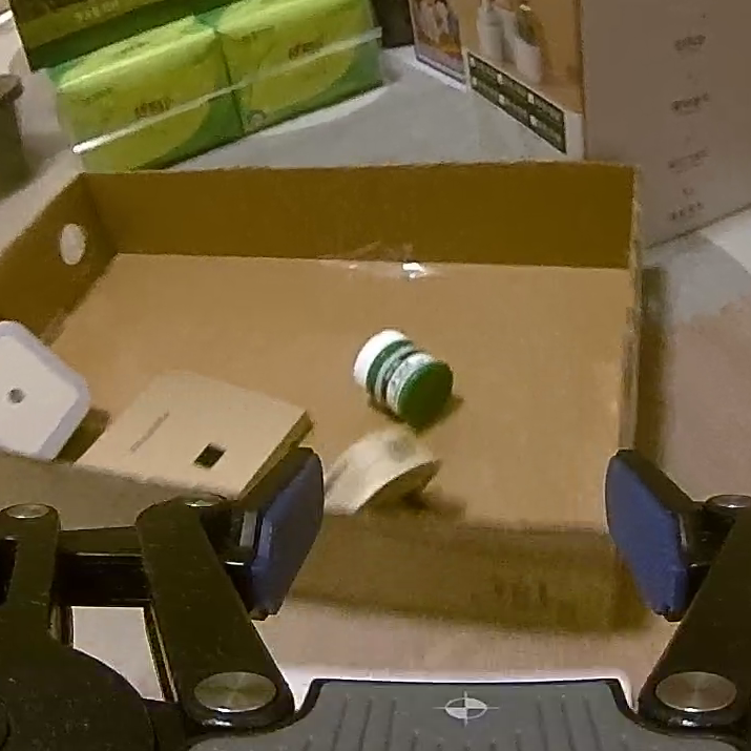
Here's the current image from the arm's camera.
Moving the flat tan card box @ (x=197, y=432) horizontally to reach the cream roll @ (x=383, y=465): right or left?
right

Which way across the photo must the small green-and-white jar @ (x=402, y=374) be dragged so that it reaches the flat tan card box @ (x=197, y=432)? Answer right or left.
left

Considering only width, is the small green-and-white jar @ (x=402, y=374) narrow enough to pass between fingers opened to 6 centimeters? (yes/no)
yes

